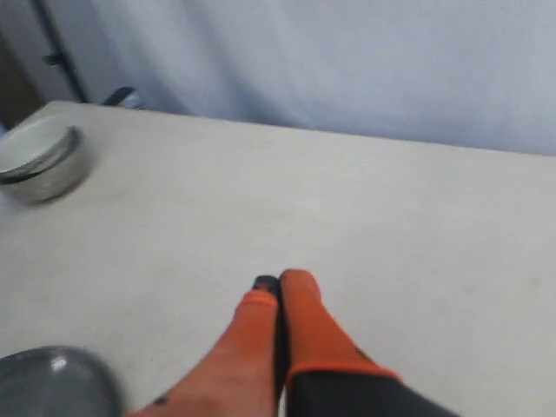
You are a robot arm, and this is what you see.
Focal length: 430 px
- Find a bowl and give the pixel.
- [43, 158]
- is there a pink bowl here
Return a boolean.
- False
